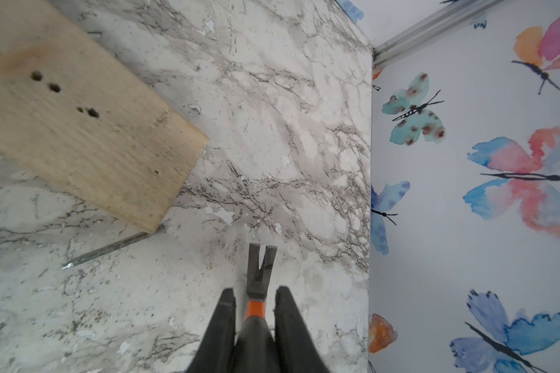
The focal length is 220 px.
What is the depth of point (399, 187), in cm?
43.6
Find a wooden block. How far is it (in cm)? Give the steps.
Pixel: (34, 92)
Endpoints: (16, 160), (87, 35)
Apparent size = √((87 − 16)² + (160 − 35)²) = 144 px
True size ≈ 7.8 cm
Depth = focal length × true size ÷ apparent size = 220 × 7.8 ÷ 144 = 11.9 cm
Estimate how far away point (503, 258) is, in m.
0.312
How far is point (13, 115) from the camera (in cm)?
11.1
